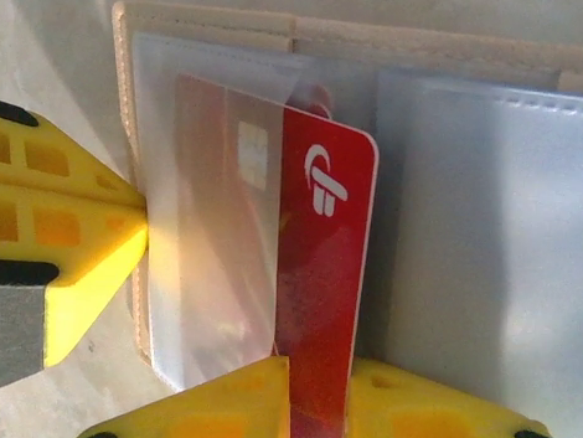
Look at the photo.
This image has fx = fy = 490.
[request] Checking: how far is the red credit card at column 329, row 266 from my camera right now? In inches, please. A rough figure will do. Leave out the unit.
[reply] 3
[request] Can you tell how far the card holder at column 413, row 40 is from the camera? In inches, please. A rough figure will do. Leave out the unit.
[reply] 3
[request] depth of the point at column 60, row 174
In inches, please. A rough figure will do. Leave out the unit.
[reply] 5
[request] From the camera, how far is the point at column 228, row 80? In inches, please. A rough figure will do. Leave out the unit.
[reply] 4
